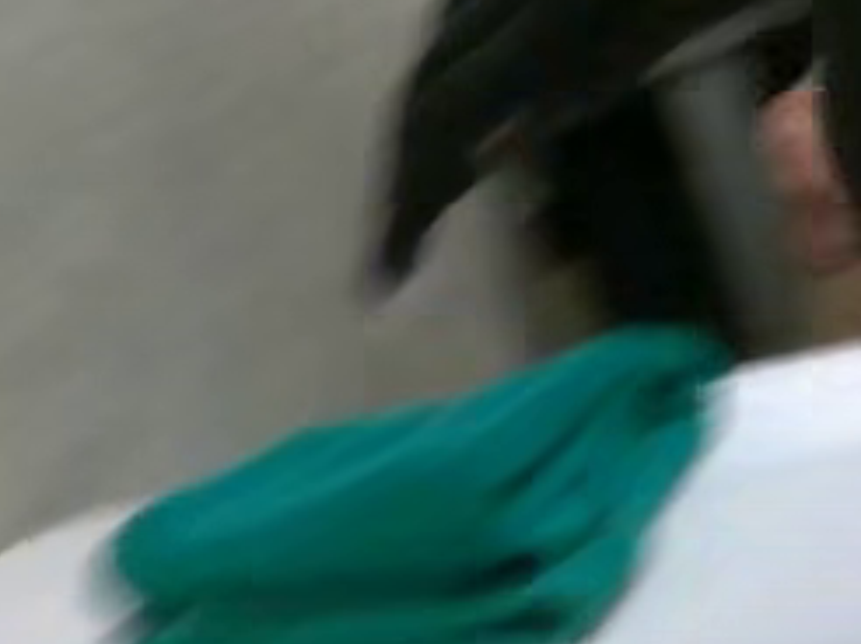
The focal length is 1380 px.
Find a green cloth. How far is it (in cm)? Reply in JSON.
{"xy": [474, 523], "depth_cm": 46.1}
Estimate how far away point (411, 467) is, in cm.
48.3
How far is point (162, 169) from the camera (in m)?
1.13
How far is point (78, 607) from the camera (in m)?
0.68
